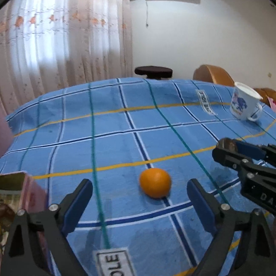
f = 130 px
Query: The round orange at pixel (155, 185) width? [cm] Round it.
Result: 4 cm
